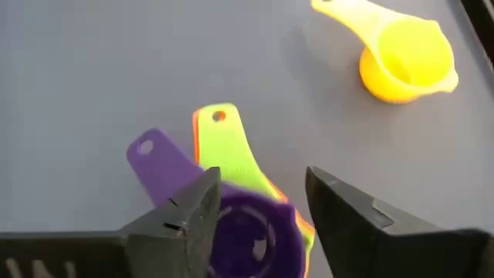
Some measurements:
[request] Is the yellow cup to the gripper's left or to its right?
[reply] Hmm, right.
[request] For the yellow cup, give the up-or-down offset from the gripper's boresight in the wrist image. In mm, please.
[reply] Looks like 45 mm up.
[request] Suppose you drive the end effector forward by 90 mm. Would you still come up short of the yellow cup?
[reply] yep
